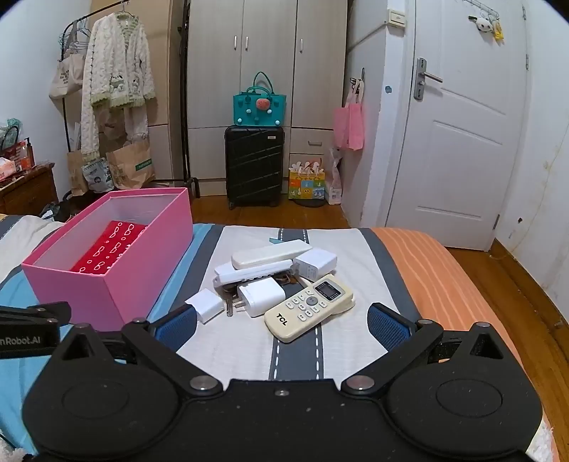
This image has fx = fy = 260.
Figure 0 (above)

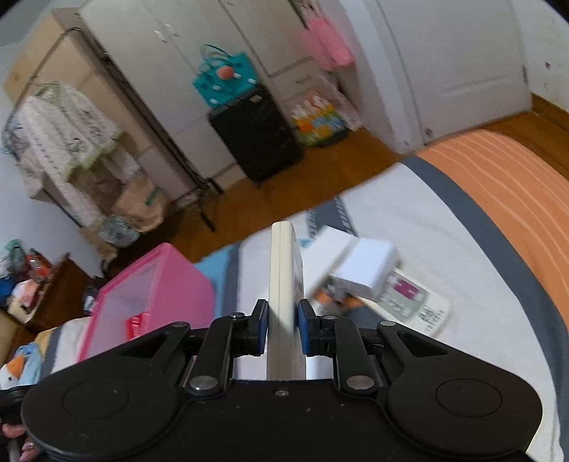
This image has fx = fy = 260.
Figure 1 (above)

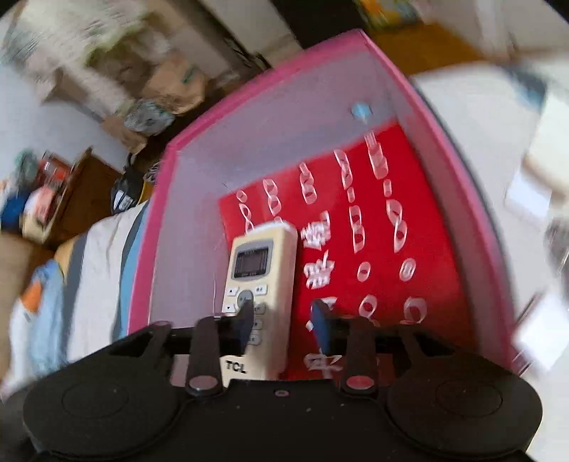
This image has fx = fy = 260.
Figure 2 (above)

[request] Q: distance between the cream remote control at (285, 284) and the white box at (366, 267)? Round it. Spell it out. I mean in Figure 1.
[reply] Five inches
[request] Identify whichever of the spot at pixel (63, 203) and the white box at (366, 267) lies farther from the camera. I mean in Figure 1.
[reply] The spot at pixel (63, 203)
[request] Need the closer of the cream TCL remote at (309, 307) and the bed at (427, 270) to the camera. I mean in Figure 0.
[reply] The cream TCL remote
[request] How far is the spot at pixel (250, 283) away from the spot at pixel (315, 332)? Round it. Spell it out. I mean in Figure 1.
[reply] Eleven inches
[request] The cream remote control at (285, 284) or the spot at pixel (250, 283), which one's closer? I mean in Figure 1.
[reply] The cream remote control at (285, 284)
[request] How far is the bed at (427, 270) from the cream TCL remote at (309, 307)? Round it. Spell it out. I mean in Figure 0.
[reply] Ten inches
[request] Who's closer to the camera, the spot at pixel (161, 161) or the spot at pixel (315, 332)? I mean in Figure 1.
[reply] The spot at pixel (315, 332)
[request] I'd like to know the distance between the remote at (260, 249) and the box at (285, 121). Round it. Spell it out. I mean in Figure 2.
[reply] Five inches
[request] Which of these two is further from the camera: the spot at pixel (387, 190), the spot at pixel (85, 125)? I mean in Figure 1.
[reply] The spot at pixel (85, 125)
